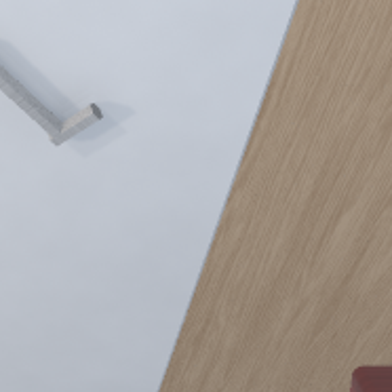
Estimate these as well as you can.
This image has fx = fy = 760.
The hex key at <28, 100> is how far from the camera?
0.344 m
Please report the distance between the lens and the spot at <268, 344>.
1.604 m
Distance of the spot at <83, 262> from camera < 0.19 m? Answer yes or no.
no
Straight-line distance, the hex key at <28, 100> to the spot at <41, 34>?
0.032 m
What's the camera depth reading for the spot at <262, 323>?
1.553 m
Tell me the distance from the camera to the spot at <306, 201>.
1.319 m
